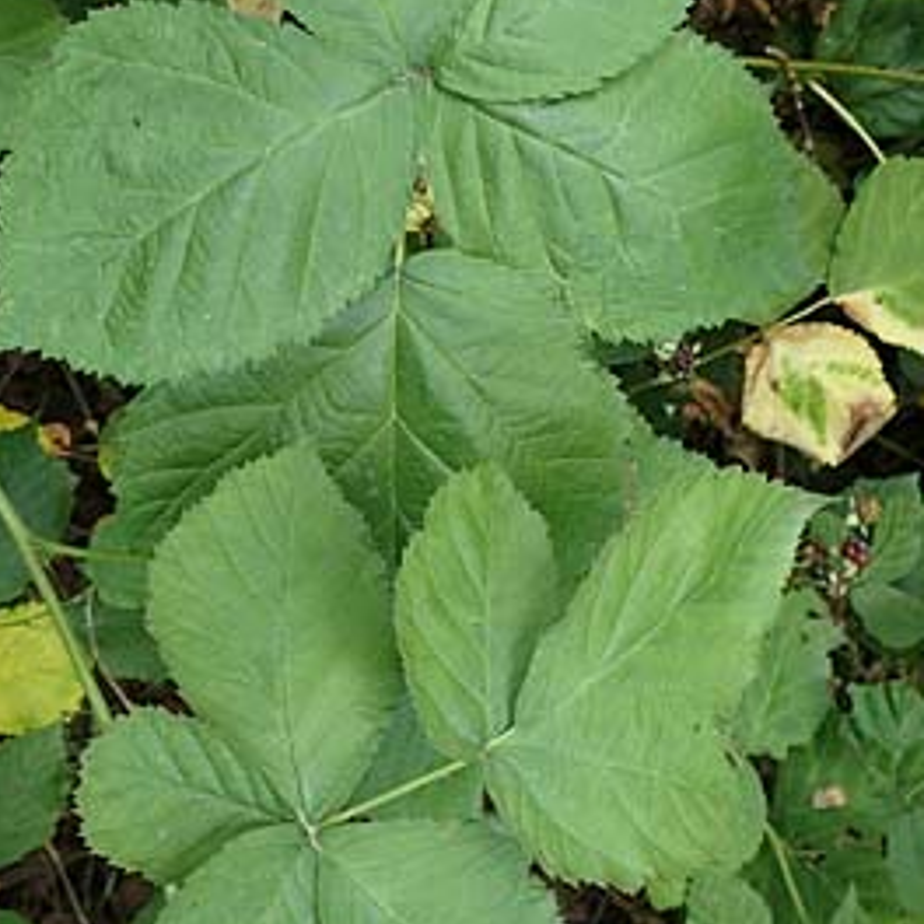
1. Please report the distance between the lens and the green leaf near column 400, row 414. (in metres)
0.607 m
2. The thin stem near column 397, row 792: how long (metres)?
0.031 m
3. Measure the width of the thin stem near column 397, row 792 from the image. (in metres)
0.002 m
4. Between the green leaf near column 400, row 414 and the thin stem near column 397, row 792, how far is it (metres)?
0.075 m
